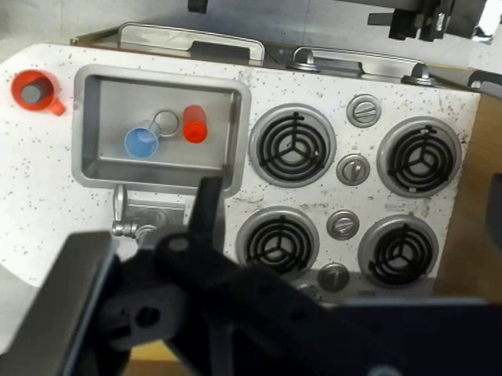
width of the red cup (cm)	5.7
